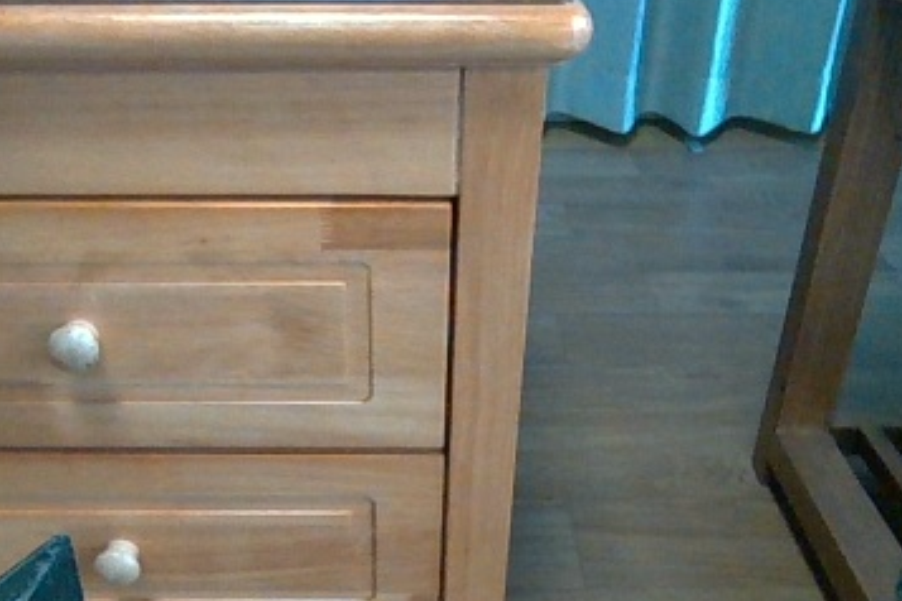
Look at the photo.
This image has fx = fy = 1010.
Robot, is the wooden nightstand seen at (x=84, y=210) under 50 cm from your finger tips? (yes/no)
yes
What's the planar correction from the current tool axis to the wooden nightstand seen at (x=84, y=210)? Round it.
left by 15 cm, down by 12 cm
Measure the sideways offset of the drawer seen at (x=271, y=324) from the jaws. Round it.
left by 7 cm
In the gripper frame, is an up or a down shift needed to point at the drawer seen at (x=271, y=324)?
down
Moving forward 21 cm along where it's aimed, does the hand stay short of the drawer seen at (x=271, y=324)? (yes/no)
yes
